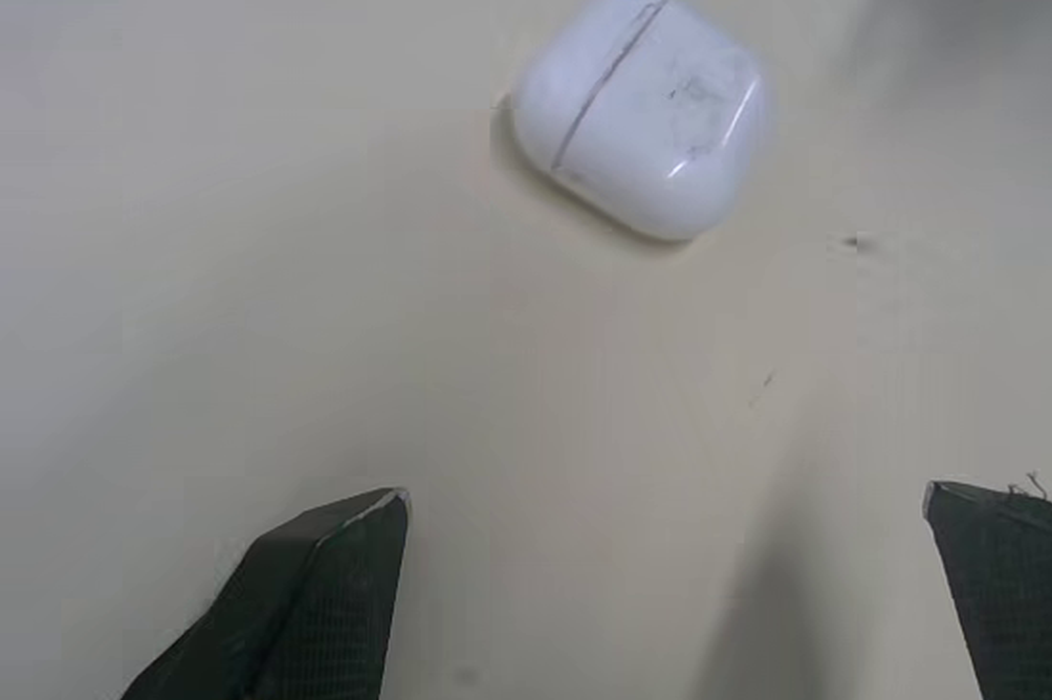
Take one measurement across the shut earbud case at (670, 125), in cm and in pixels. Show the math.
True span ≈ 4.4 cm
Edges: (547, 47), (744, 172)
Span in pixels = sqrt((744 - 547)^2 + (172 - 47)^2) = 233 px
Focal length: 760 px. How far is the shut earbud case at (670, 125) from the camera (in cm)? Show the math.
Distance from the camera = focal length * true span / span in pixels = 760 * 4.4 / 233 = 14.4 cm
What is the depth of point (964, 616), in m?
0.093
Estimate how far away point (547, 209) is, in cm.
15.2
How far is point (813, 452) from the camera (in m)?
0.151
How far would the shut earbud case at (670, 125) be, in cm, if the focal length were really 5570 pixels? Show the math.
Distance from the camera = focal length * true span / span in pixels = 5570 * 4.4 / 233 = 105.2 cm
